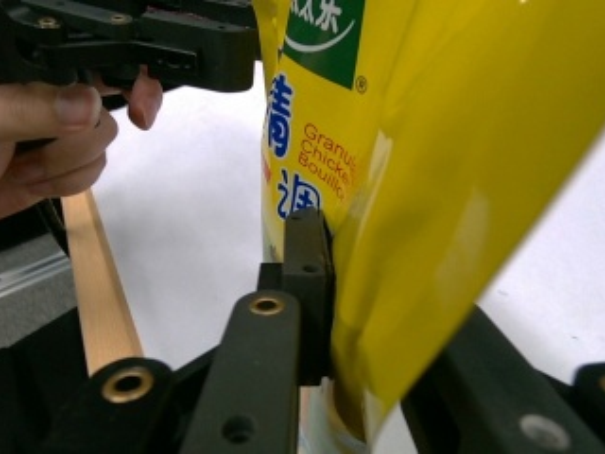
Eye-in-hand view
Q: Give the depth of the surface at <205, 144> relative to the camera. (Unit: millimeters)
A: 366mm
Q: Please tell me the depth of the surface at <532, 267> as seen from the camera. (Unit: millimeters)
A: 221mm
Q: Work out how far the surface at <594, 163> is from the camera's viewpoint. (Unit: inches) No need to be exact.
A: 11in
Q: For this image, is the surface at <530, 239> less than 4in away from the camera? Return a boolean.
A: false
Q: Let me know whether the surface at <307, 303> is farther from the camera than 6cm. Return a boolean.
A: true
